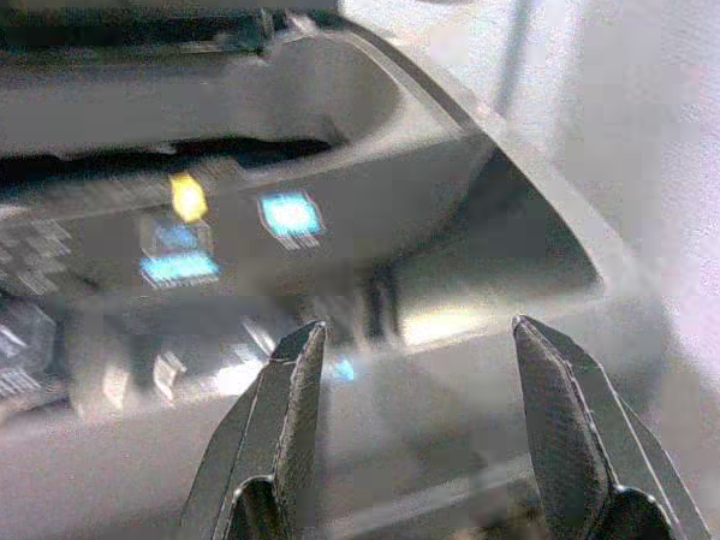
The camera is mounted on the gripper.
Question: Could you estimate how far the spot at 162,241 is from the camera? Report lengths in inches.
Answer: 6.6 inches

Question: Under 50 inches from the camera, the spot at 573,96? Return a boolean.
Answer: True

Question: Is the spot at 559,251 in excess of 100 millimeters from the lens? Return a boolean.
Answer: True

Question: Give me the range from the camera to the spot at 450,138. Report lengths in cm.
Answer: 22.3 centimeters

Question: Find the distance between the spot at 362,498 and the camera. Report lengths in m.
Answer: 0.143 meters

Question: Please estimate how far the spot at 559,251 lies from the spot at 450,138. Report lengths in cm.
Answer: 7.9 centimeters

